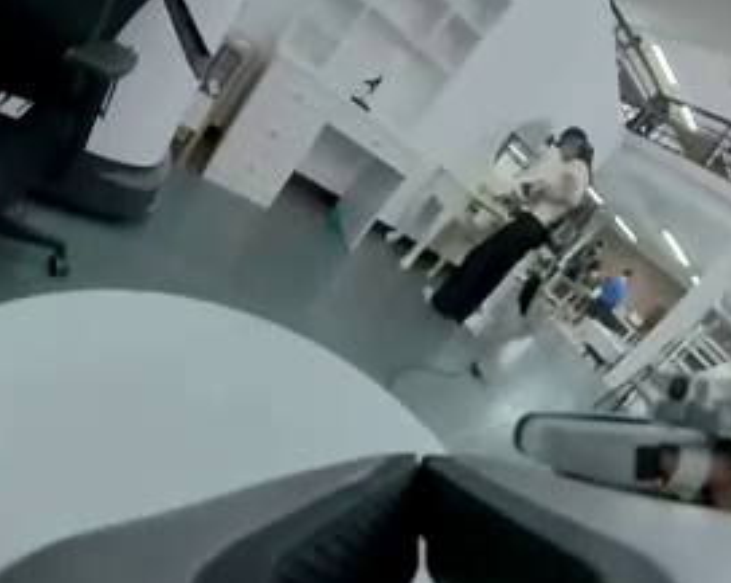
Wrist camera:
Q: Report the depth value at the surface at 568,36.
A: 238 cm
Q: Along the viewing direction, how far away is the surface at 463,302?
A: 254 cm
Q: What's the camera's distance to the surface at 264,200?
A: 216 cm
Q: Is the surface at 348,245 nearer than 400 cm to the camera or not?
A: yes
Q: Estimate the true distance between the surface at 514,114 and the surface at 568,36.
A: 73 cm
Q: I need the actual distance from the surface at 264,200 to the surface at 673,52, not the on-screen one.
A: 835 cm
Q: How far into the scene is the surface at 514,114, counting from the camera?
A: 270 cm
